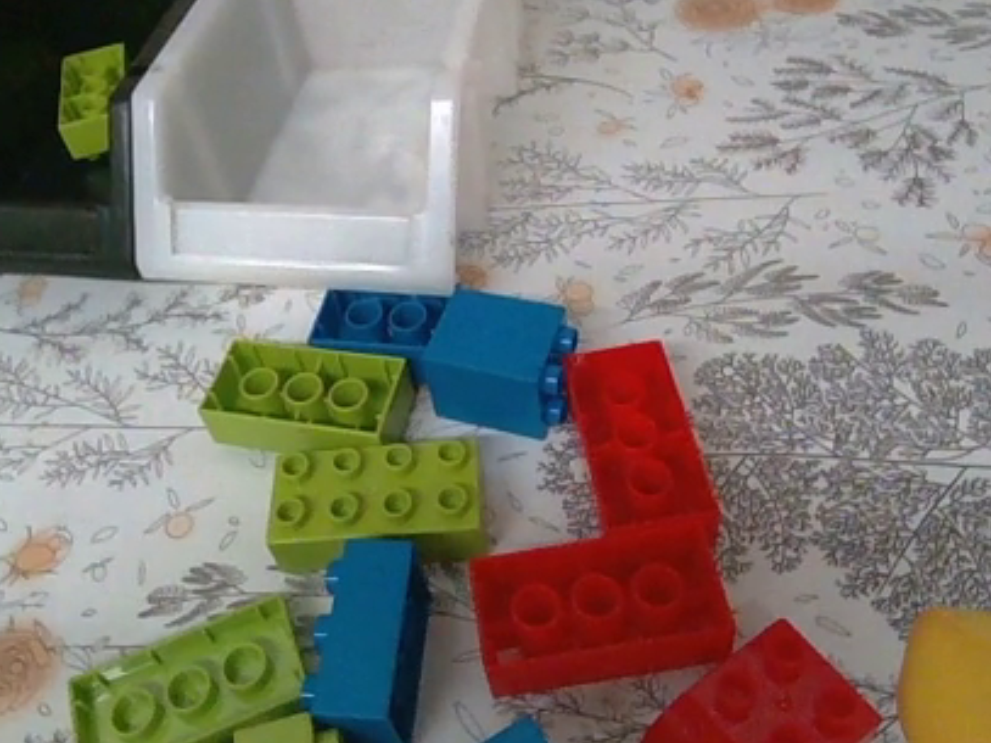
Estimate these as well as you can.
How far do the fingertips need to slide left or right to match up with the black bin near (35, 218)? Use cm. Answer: It comes to 14.7 centimetres left.
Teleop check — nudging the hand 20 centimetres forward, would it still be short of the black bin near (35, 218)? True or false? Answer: true
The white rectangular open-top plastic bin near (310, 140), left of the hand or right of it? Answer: Left, no doubt.
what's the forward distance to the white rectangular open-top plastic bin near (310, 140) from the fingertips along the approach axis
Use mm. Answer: Something like 359 millimetres.
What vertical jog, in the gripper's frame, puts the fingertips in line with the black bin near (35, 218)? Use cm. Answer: It's 5.3 centimetres down.
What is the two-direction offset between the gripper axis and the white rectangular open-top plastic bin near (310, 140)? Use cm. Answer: You'd move 4.8 centimetres left and 4.5 centimetres down.
